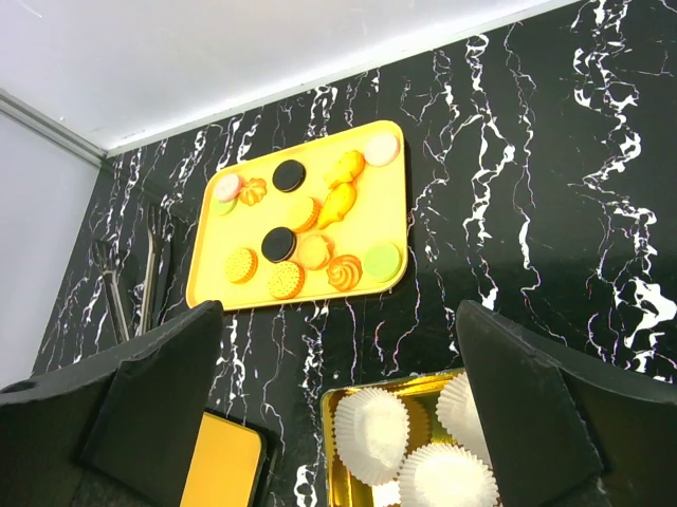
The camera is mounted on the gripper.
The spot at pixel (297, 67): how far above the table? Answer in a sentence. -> Its height is 2.0cm.
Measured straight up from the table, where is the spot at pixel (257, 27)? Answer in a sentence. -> Its height is 9.8cm.
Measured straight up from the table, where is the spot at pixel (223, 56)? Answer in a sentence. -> It's 7.9cm up.
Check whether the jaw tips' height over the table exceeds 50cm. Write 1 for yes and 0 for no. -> 0
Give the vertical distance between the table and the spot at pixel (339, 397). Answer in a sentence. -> Its height is 3.6cm.
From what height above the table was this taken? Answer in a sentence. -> The camera is at 39.0cm.
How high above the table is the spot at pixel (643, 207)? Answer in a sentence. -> It's 0.0cm up.
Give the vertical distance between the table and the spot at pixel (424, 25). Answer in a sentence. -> Its height is 1.6cm.
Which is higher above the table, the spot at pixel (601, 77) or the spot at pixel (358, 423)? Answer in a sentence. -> It's the spot at pixel (358, 423).
